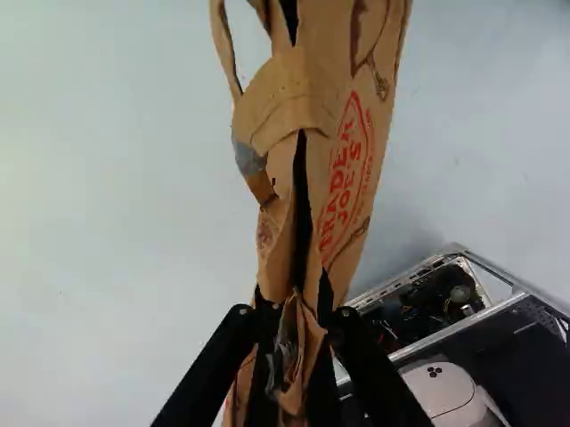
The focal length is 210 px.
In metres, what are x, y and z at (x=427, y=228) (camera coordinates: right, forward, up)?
(0.433, 0.677, -0.021)

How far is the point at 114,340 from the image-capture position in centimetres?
94.8

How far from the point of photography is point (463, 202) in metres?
0.649

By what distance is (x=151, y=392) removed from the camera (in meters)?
1.003

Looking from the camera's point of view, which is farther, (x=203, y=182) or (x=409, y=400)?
(x=203, y=182)

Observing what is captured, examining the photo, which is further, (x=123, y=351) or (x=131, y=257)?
(x=123, y=351)

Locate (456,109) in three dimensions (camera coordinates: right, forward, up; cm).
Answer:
(46.5, 59.5, 31.8)

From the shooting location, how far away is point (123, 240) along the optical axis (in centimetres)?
82.1

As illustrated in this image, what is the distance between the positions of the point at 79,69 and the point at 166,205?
528 millimetres

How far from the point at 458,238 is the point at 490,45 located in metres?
0.547

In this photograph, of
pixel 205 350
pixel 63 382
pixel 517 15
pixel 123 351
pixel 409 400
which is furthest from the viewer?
pixel 63 382

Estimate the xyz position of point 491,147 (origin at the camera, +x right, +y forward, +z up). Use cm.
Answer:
(57.7, 60.7, 21.6)

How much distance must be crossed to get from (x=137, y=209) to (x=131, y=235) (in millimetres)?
112

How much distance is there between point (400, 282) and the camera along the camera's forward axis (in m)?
0.652

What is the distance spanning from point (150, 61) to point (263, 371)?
2.992ft

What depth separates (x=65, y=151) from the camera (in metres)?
0.761

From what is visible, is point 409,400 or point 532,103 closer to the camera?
point 409,400

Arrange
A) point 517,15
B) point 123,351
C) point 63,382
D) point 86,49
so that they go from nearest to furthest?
point 517,15 → point 86,49 → point 123,351 → point 63,382

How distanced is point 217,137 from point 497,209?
0.907 metres

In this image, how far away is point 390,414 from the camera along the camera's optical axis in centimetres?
8.0

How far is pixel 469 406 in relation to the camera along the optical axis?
1.016ft

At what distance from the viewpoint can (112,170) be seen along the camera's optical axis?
0.757m

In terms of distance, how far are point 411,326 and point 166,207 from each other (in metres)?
0.886
